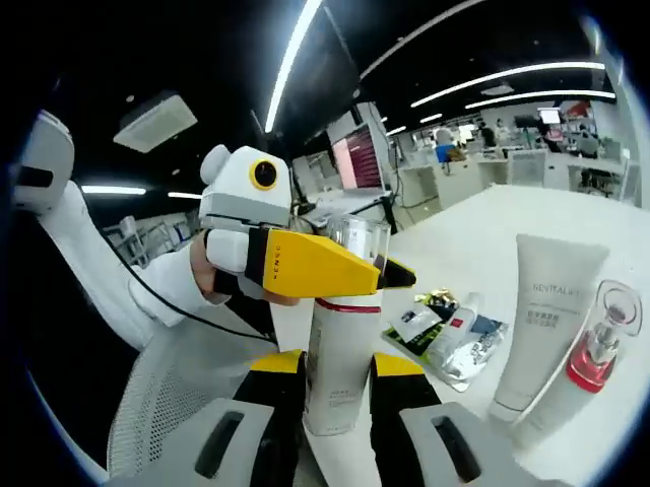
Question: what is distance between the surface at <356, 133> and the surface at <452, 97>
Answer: 552.6 centimetres

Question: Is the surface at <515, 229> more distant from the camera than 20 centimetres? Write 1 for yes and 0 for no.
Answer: 1

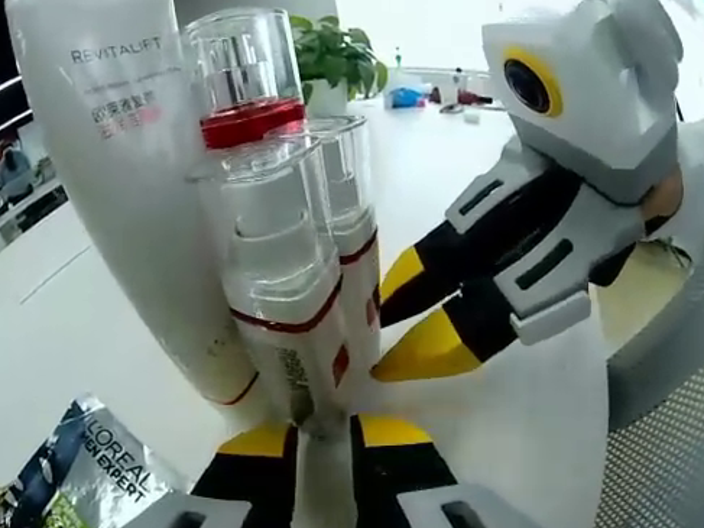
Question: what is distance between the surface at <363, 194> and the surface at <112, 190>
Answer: 7.0 centimetres

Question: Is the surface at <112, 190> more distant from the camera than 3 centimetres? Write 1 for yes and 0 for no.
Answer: 1

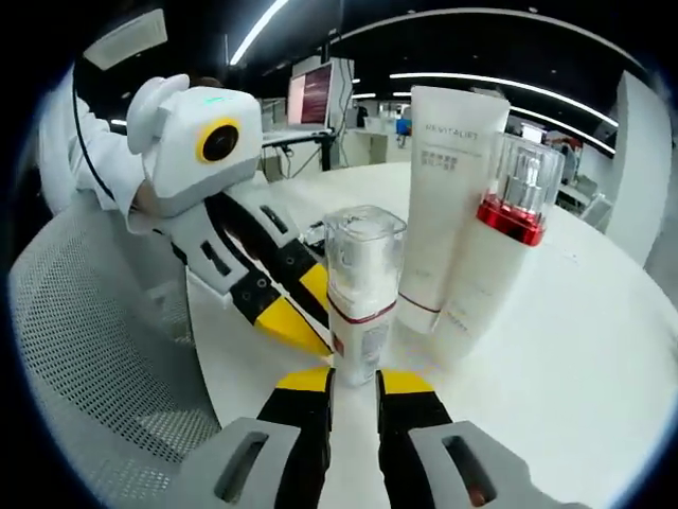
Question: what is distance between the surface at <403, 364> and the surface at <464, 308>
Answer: 7.2 centimetres

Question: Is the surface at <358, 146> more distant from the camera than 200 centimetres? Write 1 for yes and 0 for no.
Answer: 1

